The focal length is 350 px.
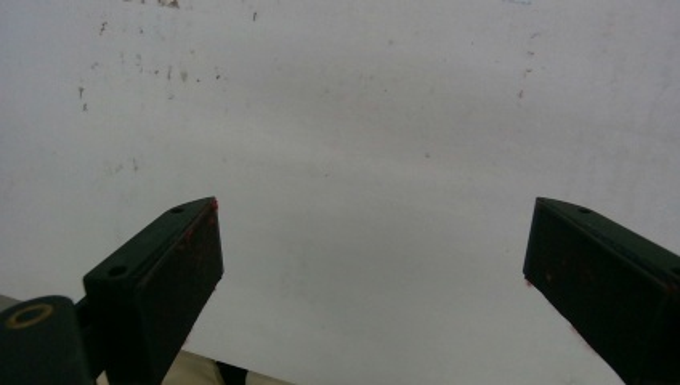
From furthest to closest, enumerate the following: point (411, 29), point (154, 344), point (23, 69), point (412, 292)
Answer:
1. point (23, 69)
2. point (412, 292)
3. point (411, 29)
4. point (154, 344)

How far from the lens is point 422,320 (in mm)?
216

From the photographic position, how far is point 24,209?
257 mm

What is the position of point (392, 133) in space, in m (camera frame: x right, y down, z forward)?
(0.030, -0.033, 0.199)

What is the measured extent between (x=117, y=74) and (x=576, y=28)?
26.8cm

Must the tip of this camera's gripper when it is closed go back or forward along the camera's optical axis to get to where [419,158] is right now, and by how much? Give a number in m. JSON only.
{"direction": "forward", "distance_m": 0.086}

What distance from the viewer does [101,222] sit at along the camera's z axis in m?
0.246

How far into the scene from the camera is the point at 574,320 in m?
0.078

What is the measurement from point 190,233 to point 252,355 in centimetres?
19.7

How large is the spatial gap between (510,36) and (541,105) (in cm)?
3.9

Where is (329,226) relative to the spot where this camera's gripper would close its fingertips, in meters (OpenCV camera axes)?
(-0.015, 0.015, 0.104)

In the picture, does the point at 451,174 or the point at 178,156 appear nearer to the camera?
the point at 451,174

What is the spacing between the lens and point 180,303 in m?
0.075

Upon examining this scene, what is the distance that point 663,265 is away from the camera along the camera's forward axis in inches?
2.40

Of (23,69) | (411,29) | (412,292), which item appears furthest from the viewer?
(23,69)

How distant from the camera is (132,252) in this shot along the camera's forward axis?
0.225ft

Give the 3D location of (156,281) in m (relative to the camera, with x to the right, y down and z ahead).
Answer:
(-0.035, 0.017, 0.066)

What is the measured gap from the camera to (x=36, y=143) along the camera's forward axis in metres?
0.247

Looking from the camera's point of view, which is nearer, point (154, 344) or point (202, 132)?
point (154, 344)

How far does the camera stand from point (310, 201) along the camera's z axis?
8.46 inches

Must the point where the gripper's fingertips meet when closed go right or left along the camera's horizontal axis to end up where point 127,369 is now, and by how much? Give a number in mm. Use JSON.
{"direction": "left", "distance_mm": 48}

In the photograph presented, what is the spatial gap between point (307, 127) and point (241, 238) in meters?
0.084

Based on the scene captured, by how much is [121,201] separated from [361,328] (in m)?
0.185

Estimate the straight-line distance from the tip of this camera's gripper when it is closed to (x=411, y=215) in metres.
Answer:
0.099

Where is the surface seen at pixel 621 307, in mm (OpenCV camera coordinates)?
(53, 22, 65)

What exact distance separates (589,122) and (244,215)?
203 mm

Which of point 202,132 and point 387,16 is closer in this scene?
point 387,16
